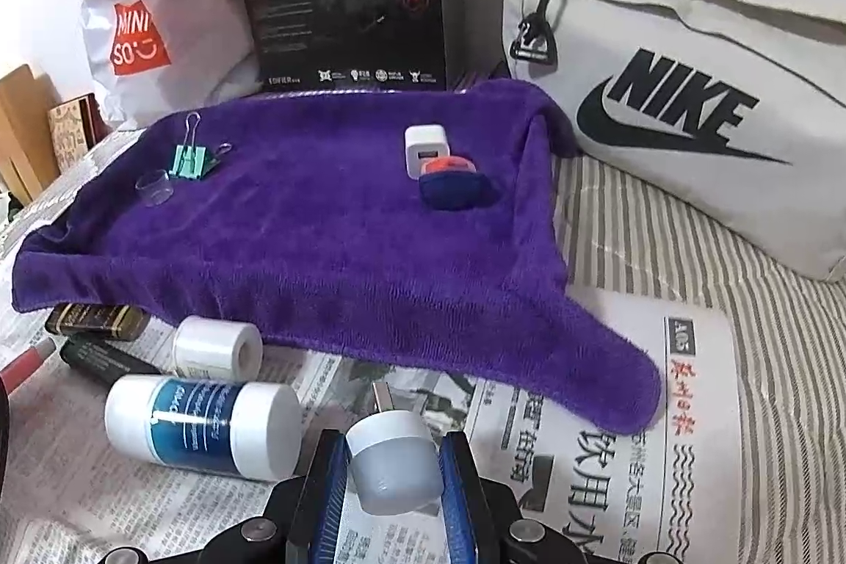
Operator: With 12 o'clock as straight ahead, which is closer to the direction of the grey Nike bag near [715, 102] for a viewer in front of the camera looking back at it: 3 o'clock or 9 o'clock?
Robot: 9 o'clock.
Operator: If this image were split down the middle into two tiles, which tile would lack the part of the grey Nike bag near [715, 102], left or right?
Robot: Left.
